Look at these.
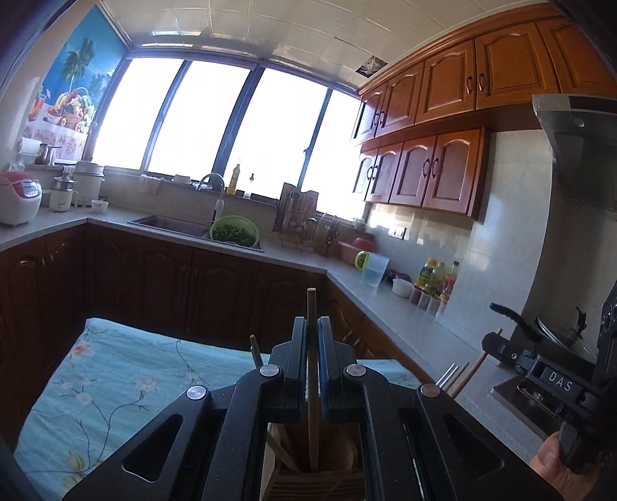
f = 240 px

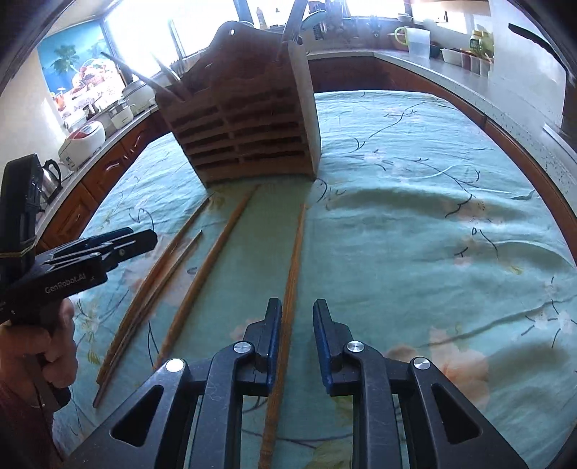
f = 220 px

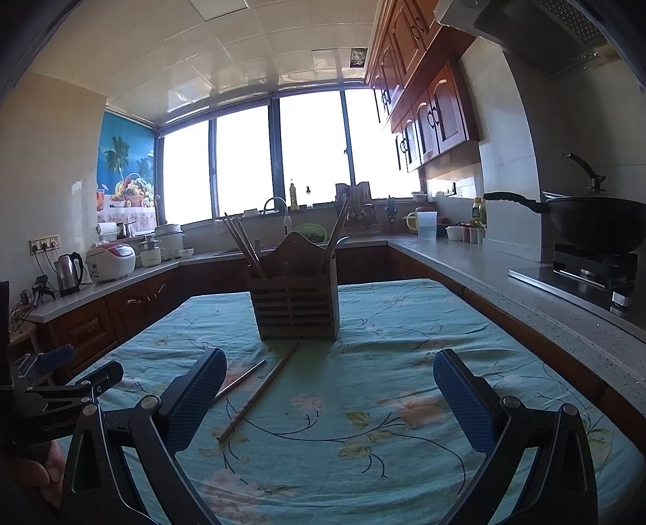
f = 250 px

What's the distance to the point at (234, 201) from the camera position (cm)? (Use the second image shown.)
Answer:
approximately 21 cm
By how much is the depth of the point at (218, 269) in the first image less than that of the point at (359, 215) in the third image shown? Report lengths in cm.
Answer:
51 cm
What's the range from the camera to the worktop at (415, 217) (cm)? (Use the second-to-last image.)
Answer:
approximately 15 cm
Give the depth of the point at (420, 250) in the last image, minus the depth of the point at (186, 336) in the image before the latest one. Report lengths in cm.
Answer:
74 cm
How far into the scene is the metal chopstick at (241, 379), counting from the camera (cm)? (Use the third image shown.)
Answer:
approximately 29 cm
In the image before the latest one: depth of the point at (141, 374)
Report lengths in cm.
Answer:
approximately 12 cm
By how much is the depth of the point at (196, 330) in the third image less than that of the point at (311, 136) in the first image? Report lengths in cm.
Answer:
133 cm
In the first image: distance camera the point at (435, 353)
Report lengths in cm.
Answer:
approximately 62 cm
